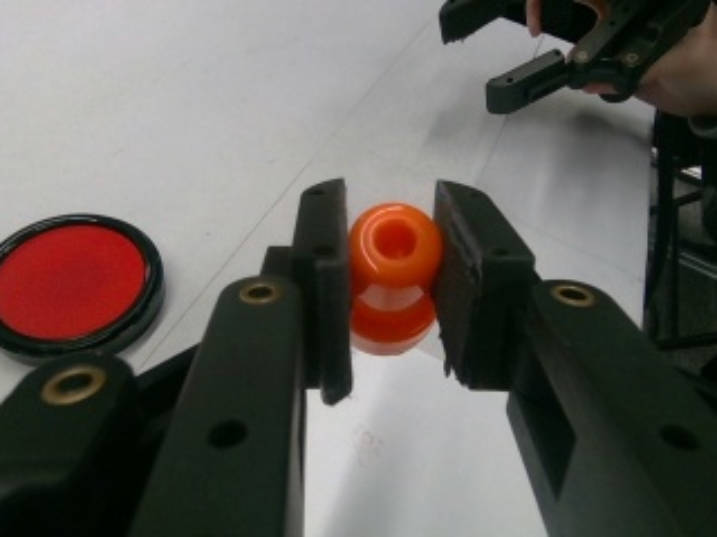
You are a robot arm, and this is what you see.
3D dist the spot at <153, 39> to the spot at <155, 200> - 0.146 m
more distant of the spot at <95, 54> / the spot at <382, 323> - the spot at <95, 54>
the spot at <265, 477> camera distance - 0.048 m
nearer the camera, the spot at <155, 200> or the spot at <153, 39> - the spot at <155, 200>
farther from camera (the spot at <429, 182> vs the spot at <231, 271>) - the spot at <429, 182>
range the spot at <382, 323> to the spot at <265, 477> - 0.062 m
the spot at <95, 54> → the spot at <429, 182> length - 0.219 m
